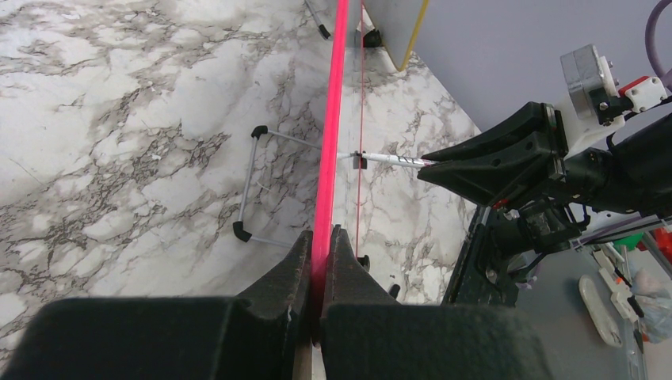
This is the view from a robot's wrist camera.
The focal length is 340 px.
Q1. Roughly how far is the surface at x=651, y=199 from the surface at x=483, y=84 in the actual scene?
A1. 55.5 centimetres.

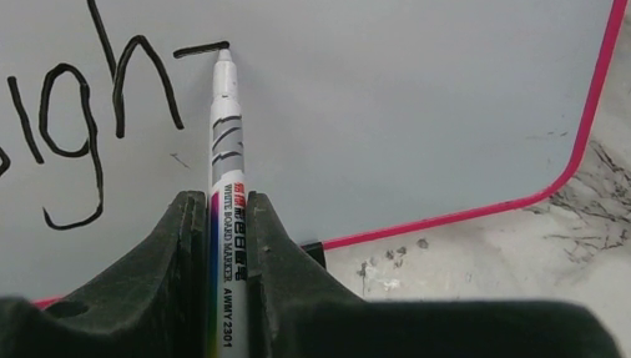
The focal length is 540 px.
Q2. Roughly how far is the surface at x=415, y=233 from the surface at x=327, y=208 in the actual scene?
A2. 7.1 centimetres.

